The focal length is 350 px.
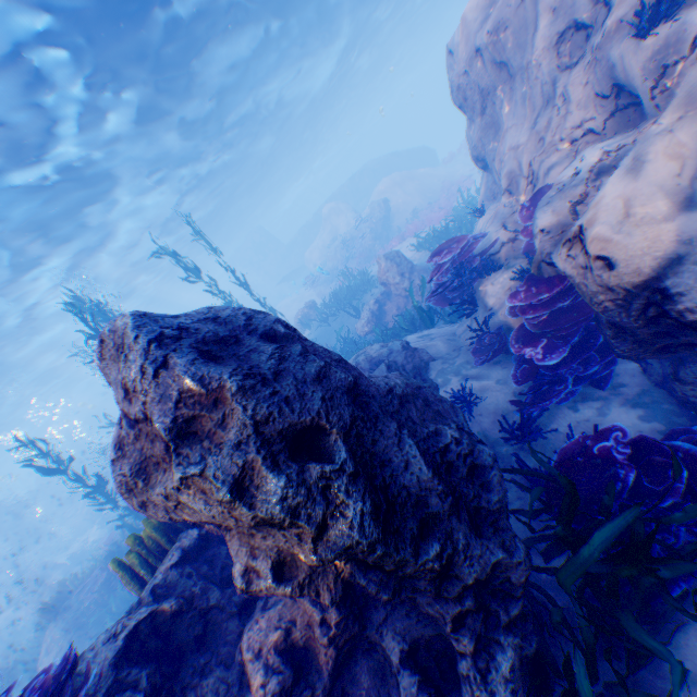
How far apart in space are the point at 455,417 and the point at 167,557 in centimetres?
374

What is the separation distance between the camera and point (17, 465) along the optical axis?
218 ft

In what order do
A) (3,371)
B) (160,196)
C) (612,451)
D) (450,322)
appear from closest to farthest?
1. (612,451)
2. (450,322)
3. (160,196)
4. (3,371)

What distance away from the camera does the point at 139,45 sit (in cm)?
1176

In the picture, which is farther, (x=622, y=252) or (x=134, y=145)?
(x=134, y=145)

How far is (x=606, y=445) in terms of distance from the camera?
3395 millimetres

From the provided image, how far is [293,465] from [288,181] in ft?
174

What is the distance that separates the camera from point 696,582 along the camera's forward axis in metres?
3.00

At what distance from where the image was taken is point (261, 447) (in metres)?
2.46

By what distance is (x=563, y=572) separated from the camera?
2615mm

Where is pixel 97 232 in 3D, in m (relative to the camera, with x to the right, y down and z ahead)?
(-14.07, -6.50, 19.53)

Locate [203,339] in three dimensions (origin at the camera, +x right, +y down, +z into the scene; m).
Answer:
(-1.24, -0.08, 2.98)

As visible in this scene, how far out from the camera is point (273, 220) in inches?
2714

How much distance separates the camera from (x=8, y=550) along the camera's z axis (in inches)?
1113

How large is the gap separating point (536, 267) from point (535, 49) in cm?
438

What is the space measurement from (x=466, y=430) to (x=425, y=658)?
2.01 metres

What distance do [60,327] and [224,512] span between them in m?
32.3

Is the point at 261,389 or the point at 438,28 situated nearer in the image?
the point at 261,389

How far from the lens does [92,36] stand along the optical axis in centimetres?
1023

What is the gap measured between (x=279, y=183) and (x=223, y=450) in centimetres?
4944

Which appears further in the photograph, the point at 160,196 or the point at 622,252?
the point at 160,196

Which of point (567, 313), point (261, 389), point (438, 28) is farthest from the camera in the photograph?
point (438, 28)

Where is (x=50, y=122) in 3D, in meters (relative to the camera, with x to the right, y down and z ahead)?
(-9.81, -7.44, 11.48)
